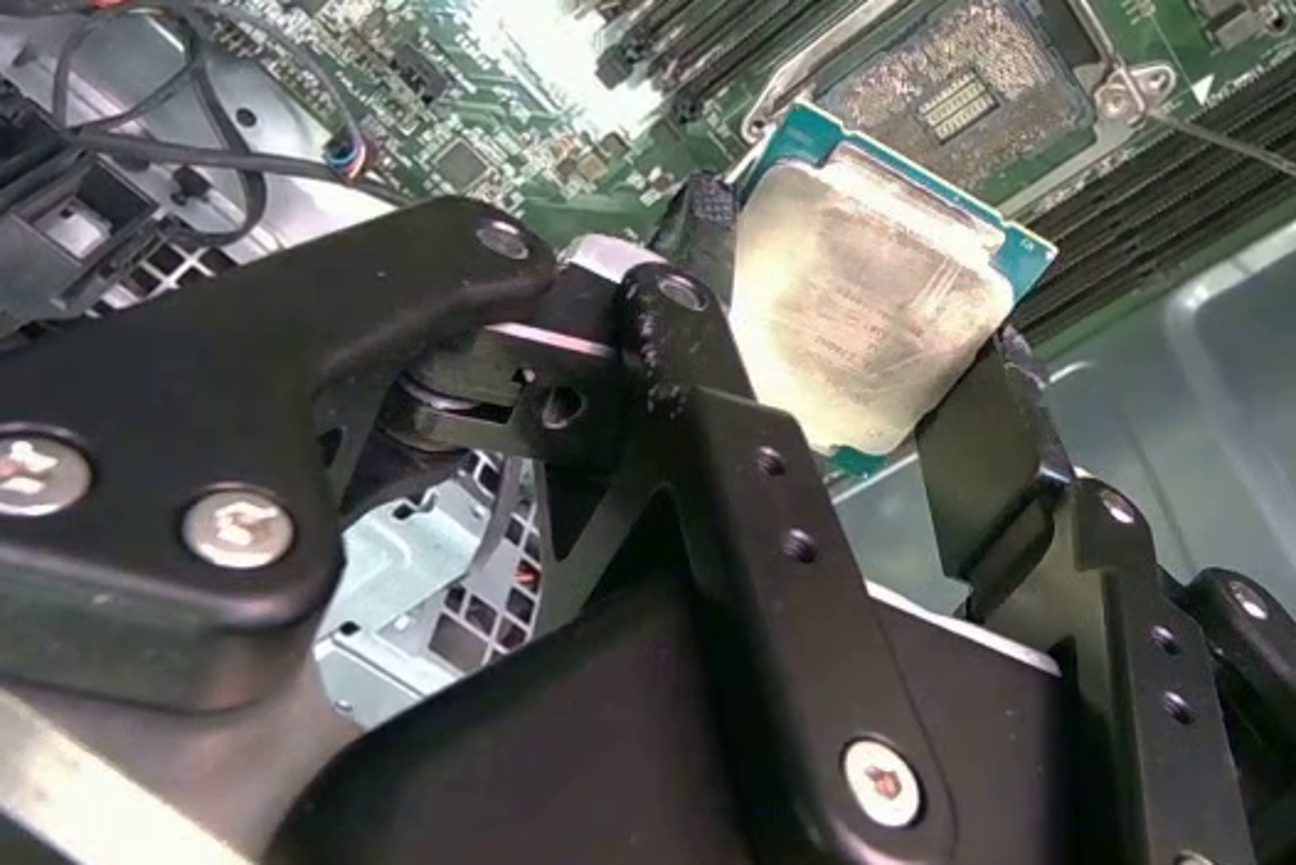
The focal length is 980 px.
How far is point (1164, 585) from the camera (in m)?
0.117
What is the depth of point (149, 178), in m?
0.295
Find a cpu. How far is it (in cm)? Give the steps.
Position in the image: (885, 282)
Edge pixels: (738, 216), (968, 369)
Span in pixels = √((968 − 738)² + (369 − 216)²) = 276 px
Physical span ≈ 4.2 cm
Depth = focal length × physical span ÷ span in pixels = 980 × 4.2 ÷ 276 = 14.9 cm
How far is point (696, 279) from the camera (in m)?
0.118
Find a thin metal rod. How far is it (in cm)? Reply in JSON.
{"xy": [1257, 151], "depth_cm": 27.0}
